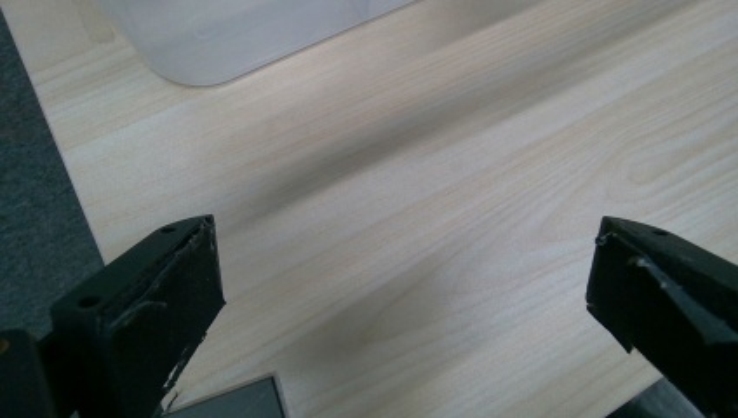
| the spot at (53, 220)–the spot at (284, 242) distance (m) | 0.808 |
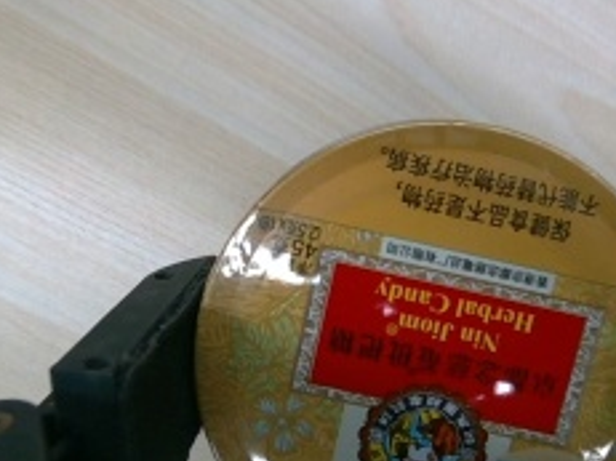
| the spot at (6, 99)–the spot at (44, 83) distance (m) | 0.012 |
